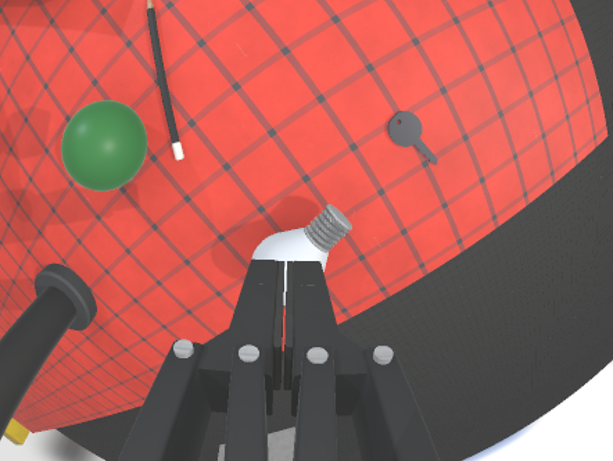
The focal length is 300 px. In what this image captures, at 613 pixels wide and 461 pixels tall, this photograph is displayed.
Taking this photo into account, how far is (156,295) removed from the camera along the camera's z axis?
0.28 metres

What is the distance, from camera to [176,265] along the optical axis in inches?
10.31

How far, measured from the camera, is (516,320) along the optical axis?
148.6 centimetres

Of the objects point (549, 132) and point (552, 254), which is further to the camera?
point (552, 254)

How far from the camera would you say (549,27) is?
16.9 centimetres

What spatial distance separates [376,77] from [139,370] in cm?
44.0

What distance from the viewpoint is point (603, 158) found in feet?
3.41

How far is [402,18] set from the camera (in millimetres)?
178

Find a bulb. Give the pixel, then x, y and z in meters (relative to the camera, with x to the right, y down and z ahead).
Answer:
(305, 240), at (0.000, 0.007, 0.211)

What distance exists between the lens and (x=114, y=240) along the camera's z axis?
0.25m

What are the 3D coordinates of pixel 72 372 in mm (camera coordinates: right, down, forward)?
(-390, 241, 350)

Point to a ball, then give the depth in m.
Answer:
[104,145], 0.151 m

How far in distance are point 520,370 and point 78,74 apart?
279.5 cm

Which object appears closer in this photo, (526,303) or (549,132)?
(549,132)

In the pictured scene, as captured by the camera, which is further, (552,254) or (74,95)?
(552,254)

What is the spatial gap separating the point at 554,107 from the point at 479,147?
10.8 centimetres

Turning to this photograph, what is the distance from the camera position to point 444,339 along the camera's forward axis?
1.49 metres

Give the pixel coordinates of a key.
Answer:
(408, 133)

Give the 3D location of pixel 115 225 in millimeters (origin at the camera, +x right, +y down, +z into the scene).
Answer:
(-179, -5, 241)

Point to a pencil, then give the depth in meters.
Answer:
(162, 79), 0.184 meters

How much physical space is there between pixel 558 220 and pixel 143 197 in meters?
1.77
